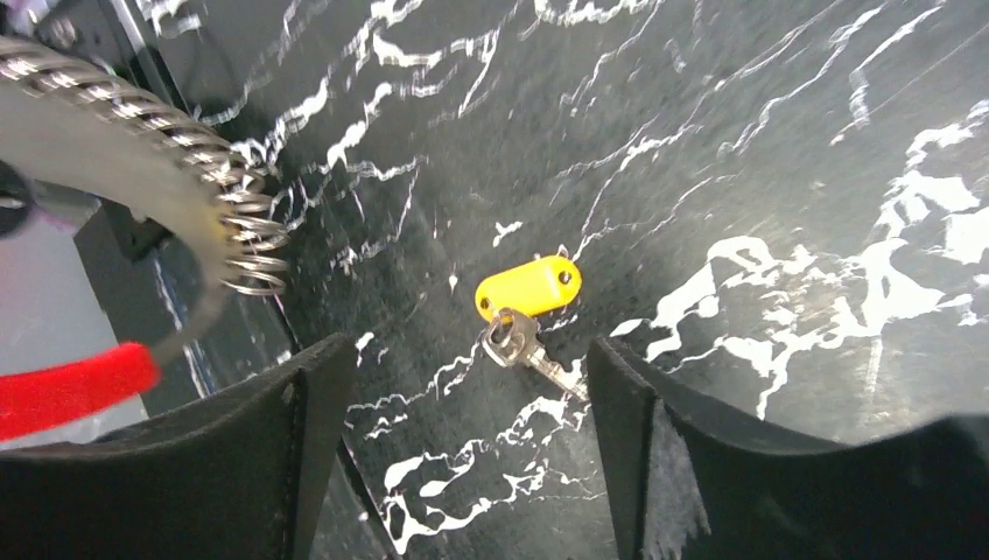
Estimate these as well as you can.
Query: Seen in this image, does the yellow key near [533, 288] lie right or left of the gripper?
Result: right
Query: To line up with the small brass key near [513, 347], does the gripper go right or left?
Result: right
